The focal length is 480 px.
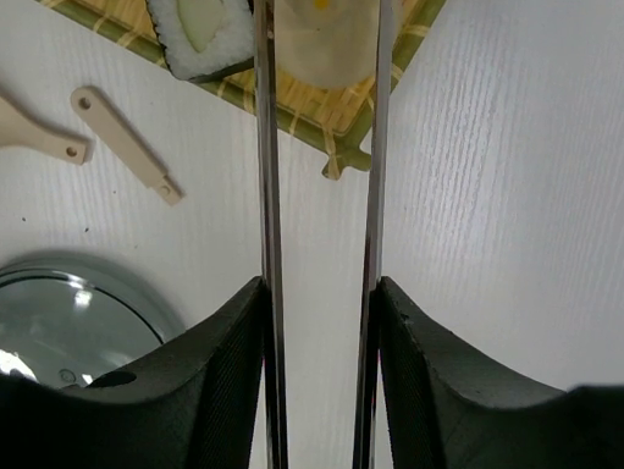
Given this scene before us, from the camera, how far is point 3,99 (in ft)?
0.777

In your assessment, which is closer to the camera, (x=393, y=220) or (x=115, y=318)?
(x=393, y=220)

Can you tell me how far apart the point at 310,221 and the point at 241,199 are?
0.039 meters

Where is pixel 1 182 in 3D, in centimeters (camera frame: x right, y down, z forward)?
(-16.8, -2.8, 26.3)

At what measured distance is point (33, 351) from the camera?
0.289 meters

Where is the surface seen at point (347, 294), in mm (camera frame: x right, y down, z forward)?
(20, 34, 271)

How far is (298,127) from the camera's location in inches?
8.52

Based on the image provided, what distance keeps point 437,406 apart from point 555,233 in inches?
8.35

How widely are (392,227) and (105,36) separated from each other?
0.166 m

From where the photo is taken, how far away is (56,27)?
22.8cm

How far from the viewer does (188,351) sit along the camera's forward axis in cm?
8.8

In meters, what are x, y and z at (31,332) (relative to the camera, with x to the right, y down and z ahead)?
(-0.163, 0.057, 0.285)

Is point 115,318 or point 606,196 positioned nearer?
point 606,196

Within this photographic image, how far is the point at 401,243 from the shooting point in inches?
10.08

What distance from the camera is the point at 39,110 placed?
0.245m

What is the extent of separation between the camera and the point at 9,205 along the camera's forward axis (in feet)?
0.879

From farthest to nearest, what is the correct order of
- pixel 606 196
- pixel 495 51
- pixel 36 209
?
pixel 36 209 > pixel 606 196 > pixel 495 51

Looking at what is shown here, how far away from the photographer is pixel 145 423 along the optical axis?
4.6 centimetres

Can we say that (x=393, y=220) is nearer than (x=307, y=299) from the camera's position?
Yes

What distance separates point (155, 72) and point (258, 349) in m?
0.168

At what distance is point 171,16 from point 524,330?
0.242 meters

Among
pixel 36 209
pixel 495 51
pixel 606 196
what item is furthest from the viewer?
pixel 36 209

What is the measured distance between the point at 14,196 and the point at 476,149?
0.812ft
